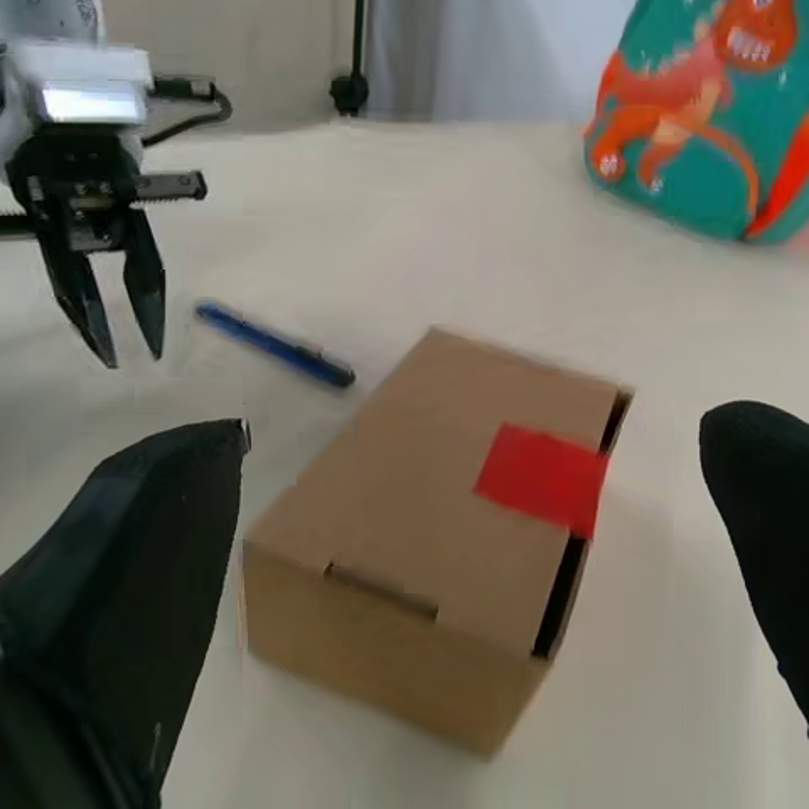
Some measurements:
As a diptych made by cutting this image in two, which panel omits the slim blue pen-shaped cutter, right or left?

Right.

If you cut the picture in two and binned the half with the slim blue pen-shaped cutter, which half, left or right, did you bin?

Left.

